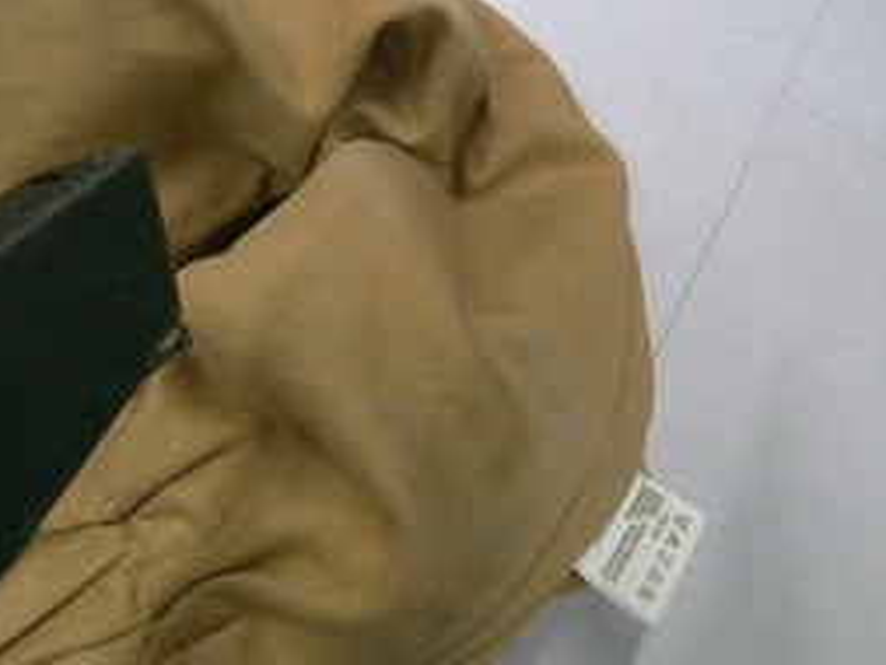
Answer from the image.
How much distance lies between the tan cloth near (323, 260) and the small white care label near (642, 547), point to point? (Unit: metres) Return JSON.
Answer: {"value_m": 0.081}
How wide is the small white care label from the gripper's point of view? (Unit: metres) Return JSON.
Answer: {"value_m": 0.015}
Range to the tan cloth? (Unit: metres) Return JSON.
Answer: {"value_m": 0.132}
